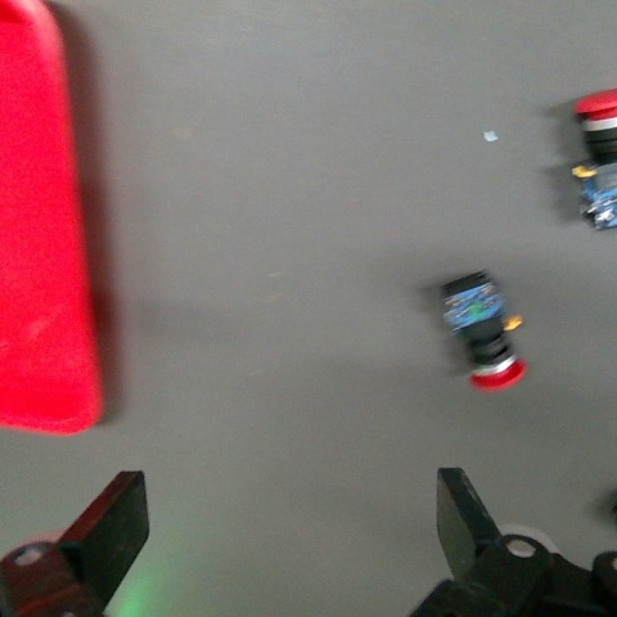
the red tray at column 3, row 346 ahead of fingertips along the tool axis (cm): 27
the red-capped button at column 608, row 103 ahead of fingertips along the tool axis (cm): 12
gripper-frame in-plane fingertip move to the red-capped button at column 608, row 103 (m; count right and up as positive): (+0.17, +0.17)
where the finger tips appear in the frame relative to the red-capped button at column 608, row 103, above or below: below
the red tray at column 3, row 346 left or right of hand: left
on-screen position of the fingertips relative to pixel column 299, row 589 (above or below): above
